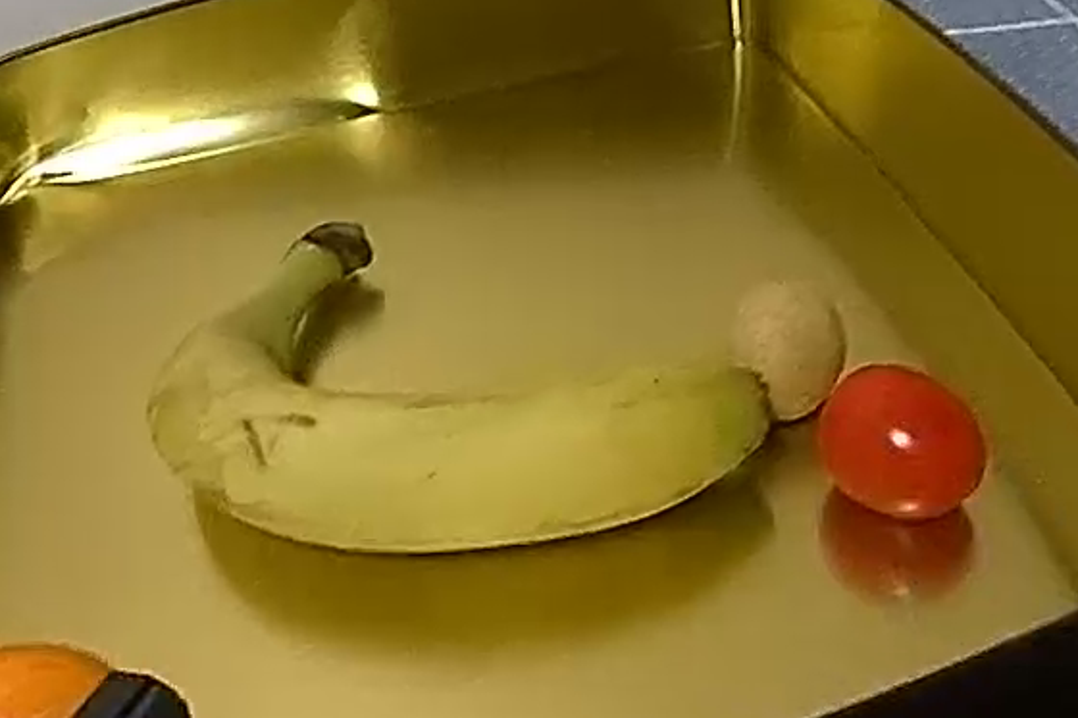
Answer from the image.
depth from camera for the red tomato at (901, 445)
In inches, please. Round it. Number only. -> 8
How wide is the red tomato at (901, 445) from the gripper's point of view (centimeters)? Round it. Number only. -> 3
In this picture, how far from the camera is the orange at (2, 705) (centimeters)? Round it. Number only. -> 16
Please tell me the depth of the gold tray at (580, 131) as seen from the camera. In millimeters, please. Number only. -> 345
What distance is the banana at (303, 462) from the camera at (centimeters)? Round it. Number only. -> 21
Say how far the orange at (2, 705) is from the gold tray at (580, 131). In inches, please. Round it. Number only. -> 9
